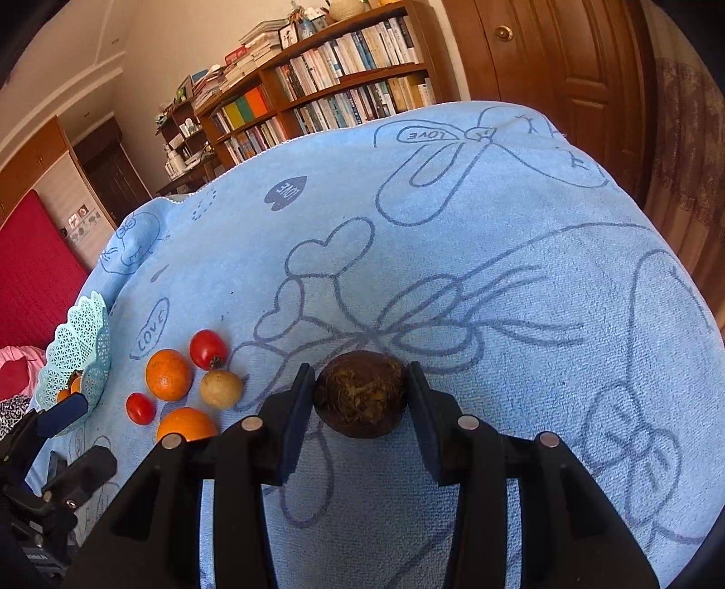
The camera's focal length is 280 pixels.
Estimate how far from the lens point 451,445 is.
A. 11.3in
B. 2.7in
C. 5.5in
B
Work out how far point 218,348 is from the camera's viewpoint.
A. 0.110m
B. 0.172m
B
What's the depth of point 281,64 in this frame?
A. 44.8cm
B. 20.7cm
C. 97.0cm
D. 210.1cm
C
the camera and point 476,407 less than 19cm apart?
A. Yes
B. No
A
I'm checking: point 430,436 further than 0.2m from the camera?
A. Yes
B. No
B
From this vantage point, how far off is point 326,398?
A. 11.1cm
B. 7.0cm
A
